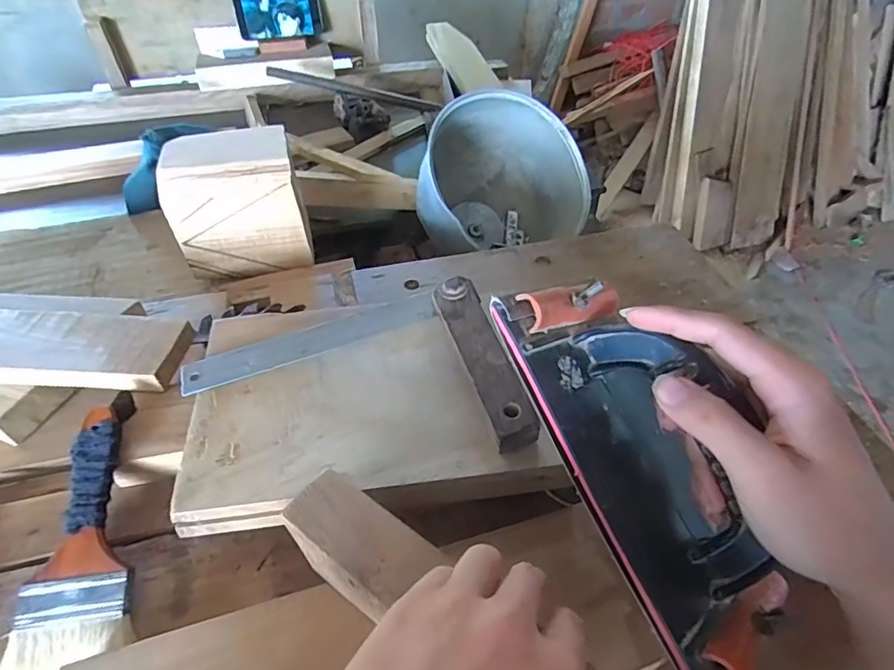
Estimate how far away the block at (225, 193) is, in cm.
61.2
